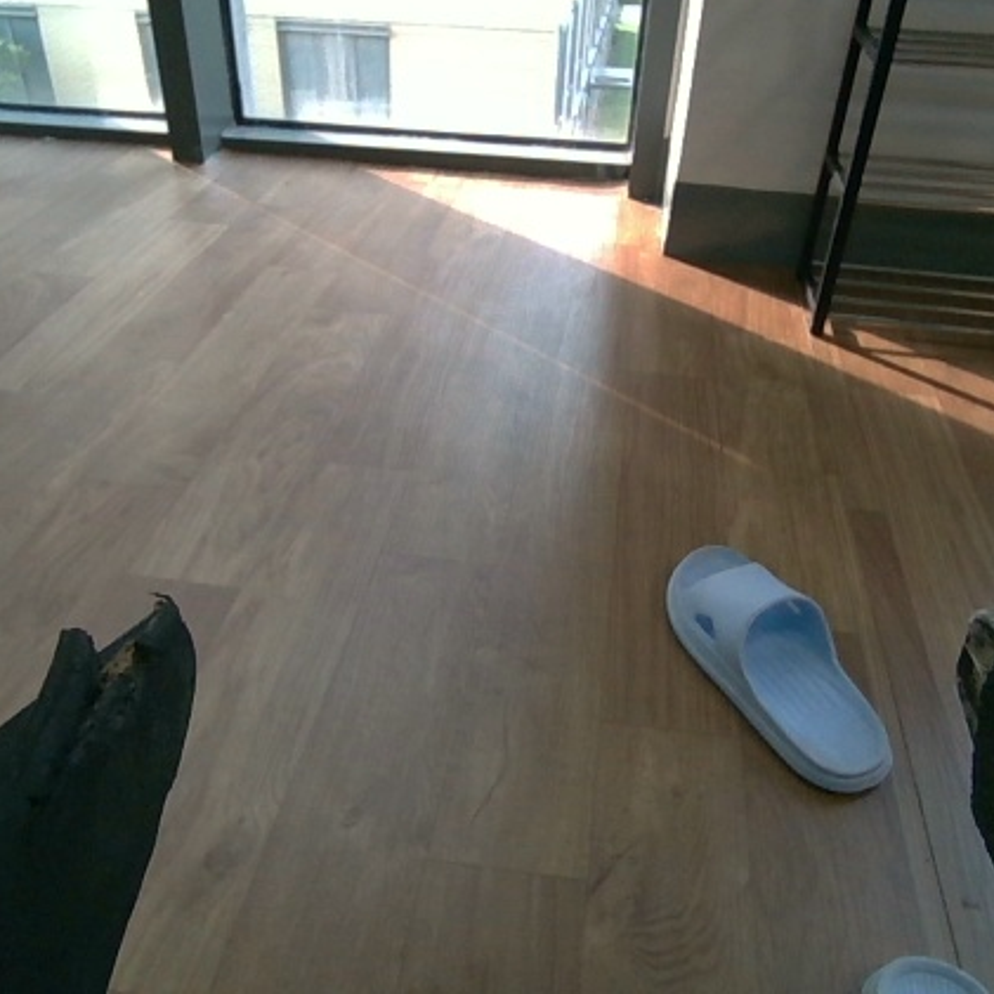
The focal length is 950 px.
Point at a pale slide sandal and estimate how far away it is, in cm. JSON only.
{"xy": [759, 638], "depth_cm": 73.8}
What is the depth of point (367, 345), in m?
1.162
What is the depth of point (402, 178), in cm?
166.6
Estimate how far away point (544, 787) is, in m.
0.661
